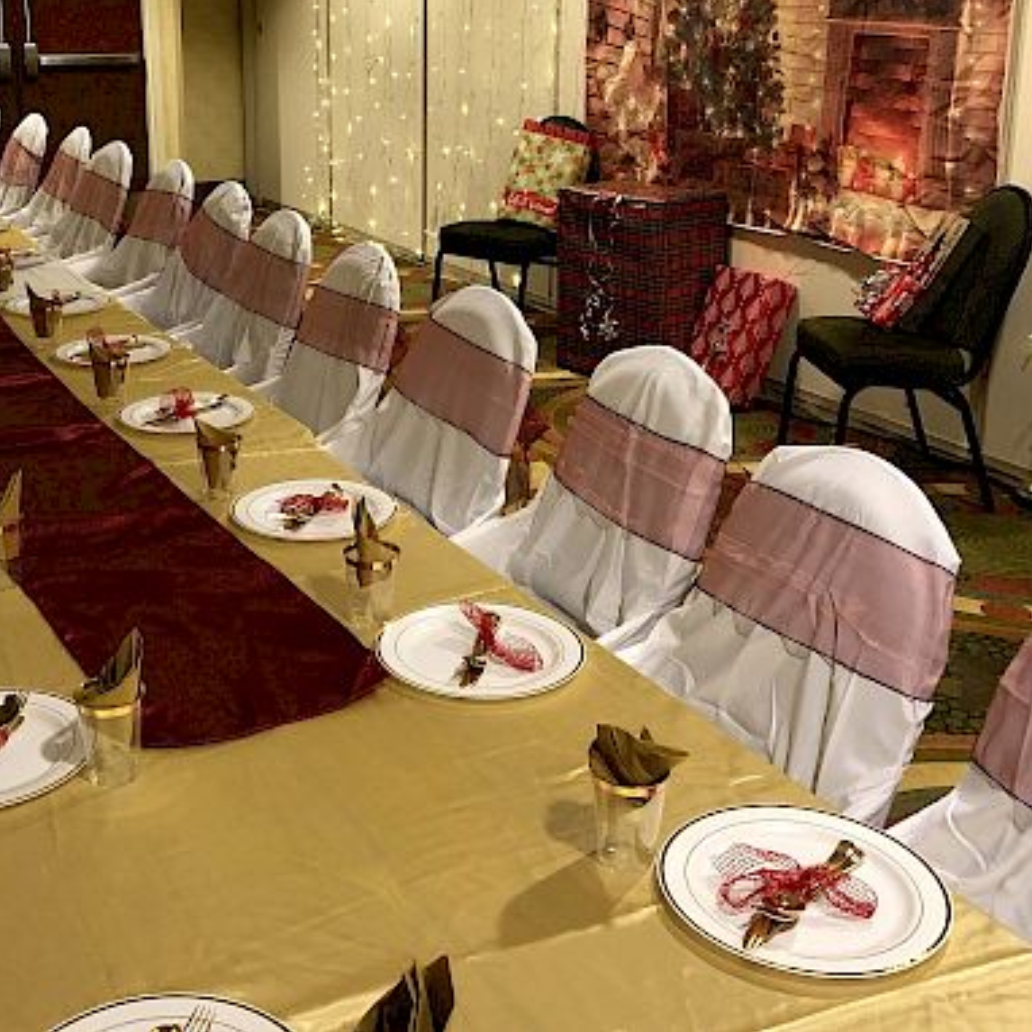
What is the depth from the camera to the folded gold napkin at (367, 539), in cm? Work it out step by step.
Edges: (356, 500), (390, 578)
Real size across the line of sight ≈ 10.3 cm
Size in the image = √((390 − 356)² + (578 − 500)²) = 85 px
Focal length ≈ 1450 px
Depth = focal length × real size ÷ size in the image = 1450 × 10.3 ÷ 85 = 175.7 cm
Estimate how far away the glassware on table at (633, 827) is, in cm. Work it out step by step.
Edges: (607, 780), (607, 865)
Real size across the line of sight ≈ 7.7 cm
Size in the image = 865 − 780 = 85 px
Depth = focal length × real size ÷ size in the image = 1450 × 7.7 ÷ 85 = 131.4 cm
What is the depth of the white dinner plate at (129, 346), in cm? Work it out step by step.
Edges: (54, 352), (171, 348)
Real size across the line of sight ≈ 24.7 cm
Size in the image = √((171 − 54)² + (352 − 348)²) = 117 px
Depth = focal length × real size ÷ size in the image = 1450 × 24.7 ÷ 117 = 306.1 cm
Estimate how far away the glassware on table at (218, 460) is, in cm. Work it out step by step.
Edges: (218, 426), (218, 500)
Real size across the line of sight ≈ 11.2 cm
Size in the image = 500 − 426 = 74 px
Depth = focal length × real size ÷ size in the image = 1450 × 11.2 ÷ 74 = 219.5 cm
